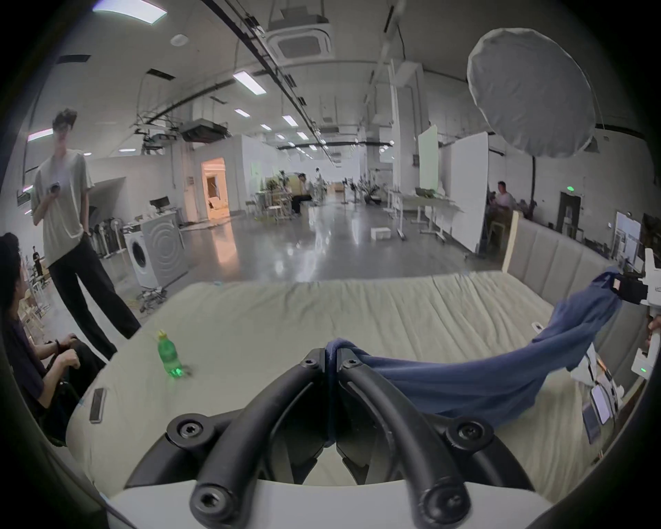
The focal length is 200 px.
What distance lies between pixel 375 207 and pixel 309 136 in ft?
12.397

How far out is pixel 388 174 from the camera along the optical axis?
20.928 feet

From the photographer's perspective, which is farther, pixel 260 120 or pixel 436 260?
pixel 260 120

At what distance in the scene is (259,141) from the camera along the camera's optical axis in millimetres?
6311

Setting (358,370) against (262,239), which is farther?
(262,239)

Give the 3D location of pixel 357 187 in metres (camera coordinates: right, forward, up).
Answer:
(0.962, 6.615, 2.770)

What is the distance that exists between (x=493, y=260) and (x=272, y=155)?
758.1 centimetres

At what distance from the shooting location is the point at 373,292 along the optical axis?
0.857 meters

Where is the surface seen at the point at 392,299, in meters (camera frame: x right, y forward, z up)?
(0.264, 0.800, -0.145)

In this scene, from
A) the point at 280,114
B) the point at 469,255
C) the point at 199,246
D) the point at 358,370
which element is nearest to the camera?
the point at 358,370

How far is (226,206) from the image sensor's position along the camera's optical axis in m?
6.568

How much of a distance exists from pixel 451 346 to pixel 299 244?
9.649 feet

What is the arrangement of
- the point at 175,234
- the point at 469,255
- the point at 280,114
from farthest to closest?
the point at 280,114, the point at 469,255, the point at 175,234

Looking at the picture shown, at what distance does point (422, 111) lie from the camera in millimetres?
4268

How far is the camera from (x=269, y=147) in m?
6.449

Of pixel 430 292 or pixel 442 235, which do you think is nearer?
pixel 430 292

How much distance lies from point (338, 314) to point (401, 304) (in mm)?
264

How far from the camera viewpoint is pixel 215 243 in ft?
11.890

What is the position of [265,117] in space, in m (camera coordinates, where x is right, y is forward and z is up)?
(-2.380, 5.593, 5.429)

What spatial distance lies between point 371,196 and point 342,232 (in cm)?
358.8

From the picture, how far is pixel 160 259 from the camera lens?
1.744 m

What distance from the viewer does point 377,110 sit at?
207.61 inches

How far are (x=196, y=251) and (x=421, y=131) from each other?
21.774ft
